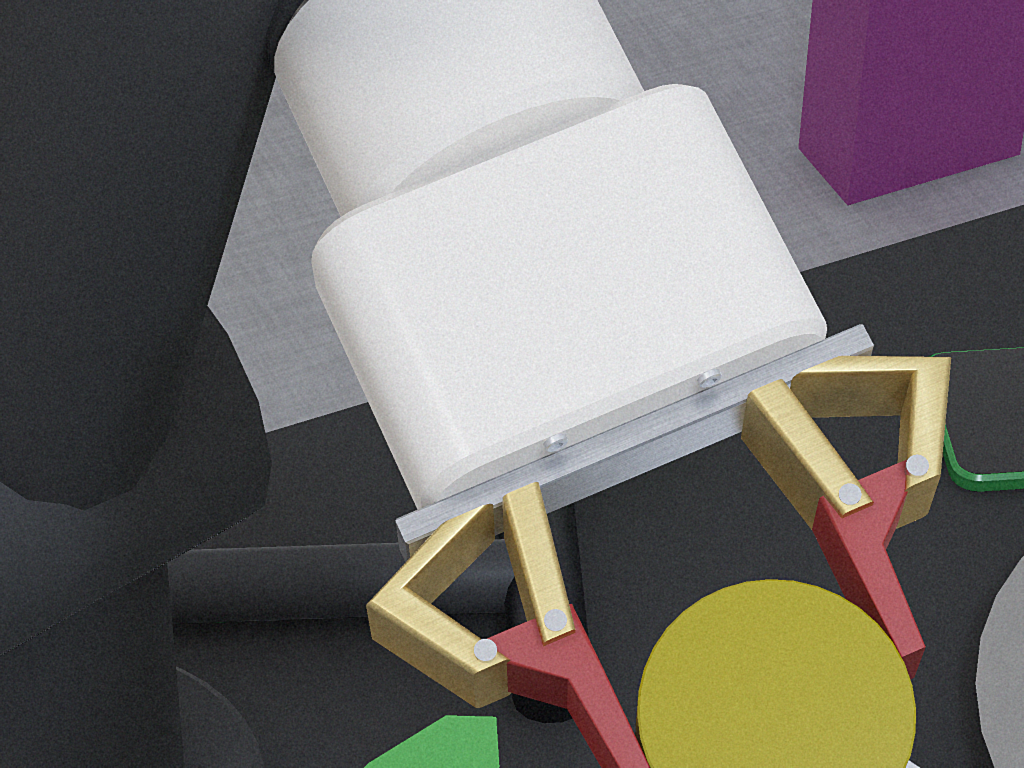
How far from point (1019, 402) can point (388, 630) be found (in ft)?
1.809

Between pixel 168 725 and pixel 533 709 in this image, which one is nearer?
pixel 168 725

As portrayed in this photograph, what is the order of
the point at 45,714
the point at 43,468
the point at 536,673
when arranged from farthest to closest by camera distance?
the point at 45,714 → the point at 43,468 → the point at 536,673

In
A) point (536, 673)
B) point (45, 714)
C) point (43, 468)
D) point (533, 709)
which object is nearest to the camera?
point (536, 673)

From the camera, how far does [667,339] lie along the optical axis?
24.78 inches

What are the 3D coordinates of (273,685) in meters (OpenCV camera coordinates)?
(-0.079, 0.100, 1.038)

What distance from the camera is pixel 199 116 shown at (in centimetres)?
68.3

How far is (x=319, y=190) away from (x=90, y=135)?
168.6 centimetres

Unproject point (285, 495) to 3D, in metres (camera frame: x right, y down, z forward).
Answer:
(-0.080, 0.039, 1.104)

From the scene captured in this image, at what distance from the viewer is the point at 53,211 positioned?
71.1cm

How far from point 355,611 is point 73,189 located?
36.9 centimetres

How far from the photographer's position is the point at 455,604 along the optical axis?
1048 mm

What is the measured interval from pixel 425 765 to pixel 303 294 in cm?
171.1

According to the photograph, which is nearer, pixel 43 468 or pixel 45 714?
pixel 43 468

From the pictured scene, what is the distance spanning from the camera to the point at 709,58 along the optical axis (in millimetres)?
2498

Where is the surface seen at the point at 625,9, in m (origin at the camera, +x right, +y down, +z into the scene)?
(0.092, -0.304, 2.546)

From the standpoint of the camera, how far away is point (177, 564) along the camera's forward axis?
1.043 metres

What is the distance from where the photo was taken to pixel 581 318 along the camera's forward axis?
631mm

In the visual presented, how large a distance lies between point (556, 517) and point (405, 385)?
43.7 centimetres

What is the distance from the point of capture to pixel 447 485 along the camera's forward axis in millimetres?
625

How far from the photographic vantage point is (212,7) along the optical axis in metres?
0.648

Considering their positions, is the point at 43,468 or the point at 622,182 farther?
the point at 43,468

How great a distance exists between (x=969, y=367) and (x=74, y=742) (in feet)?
1.315
